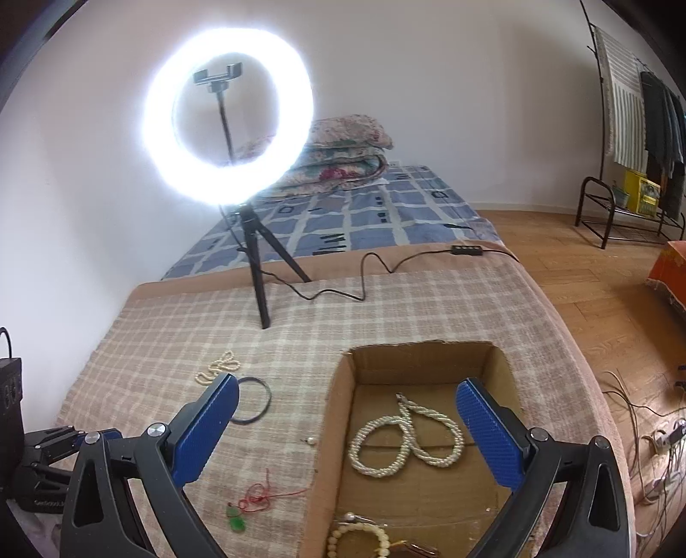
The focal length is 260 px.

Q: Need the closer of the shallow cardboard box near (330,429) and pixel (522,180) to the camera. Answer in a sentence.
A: The shallow cardboard box near (330,429) is in front.
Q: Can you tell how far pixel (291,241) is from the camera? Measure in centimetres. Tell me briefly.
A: About 71.7 cm from the camera.
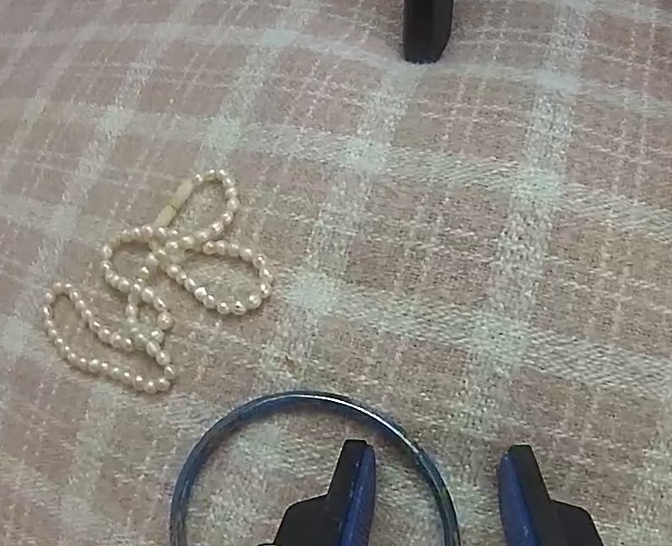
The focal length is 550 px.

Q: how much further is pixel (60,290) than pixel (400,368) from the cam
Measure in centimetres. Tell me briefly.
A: Roughly 3.1 cm.
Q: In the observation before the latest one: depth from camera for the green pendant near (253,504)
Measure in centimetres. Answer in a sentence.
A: Its depth is about 19.7 cm.
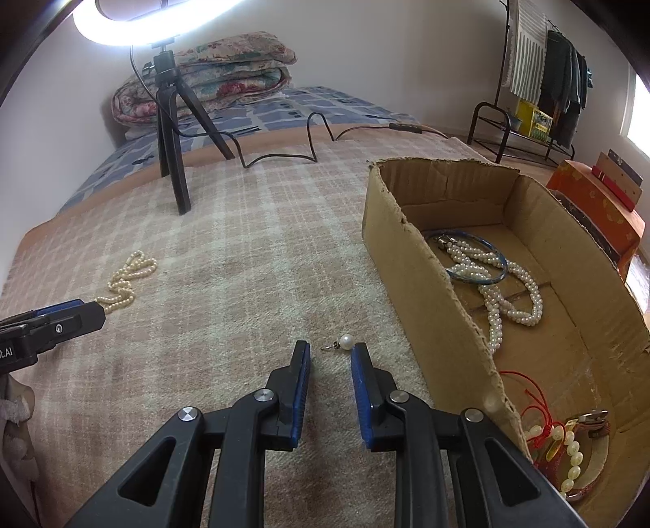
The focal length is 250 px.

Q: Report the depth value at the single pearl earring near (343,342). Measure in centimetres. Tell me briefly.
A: Roughly 13.2 cm.
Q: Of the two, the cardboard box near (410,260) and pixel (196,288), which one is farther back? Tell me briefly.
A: Pixel (196,288).
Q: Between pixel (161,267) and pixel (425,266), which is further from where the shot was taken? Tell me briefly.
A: Pixel (161,267).
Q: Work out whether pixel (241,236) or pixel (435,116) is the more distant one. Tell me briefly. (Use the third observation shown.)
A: Pixel (435,116).
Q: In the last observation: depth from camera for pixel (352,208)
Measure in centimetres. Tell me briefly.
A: About 22.1 cm.
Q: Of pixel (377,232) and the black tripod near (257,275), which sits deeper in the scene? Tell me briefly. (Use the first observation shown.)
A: pixel (377,232)
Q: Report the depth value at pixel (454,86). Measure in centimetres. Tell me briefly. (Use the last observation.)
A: Roughly 124.8 cm.
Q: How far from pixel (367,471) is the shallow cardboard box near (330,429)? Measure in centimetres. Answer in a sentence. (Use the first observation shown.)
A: It's about 5.8 cm.
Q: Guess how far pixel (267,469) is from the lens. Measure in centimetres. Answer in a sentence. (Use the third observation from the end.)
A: Its depth is about 22.9 cm.
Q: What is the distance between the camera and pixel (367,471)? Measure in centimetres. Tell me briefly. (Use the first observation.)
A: 21.2 cm.
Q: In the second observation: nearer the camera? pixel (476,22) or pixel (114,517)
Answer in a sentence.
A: It looks like pixel (114,517) is nearer.
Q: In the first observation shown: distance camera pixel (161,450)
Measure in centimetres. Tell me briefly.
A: Somewhere near 5.4 cm.
